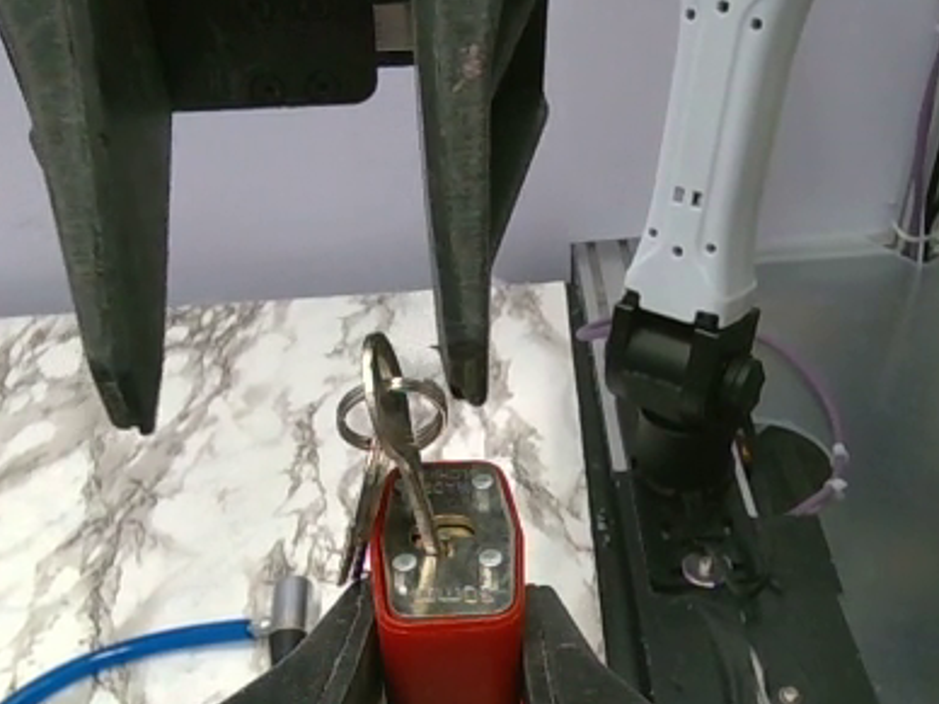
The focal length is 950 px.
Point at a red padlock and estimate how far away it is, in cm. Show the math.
Location: (451, 606)
Endpoints: (379, 626), (522, 618)
Span in the image = sqrt((522 - 379)^2 + (626 - 618)^2) = 143 px
Actual span: about 1.7 cm
Depth = focal length * actual span / span in the image = 950 * 1.7 / 143 = 11.3 cm
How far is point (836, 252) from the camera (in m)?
0.843
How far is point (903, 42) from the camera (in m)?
0.741
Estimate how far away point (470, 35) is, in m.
0.116
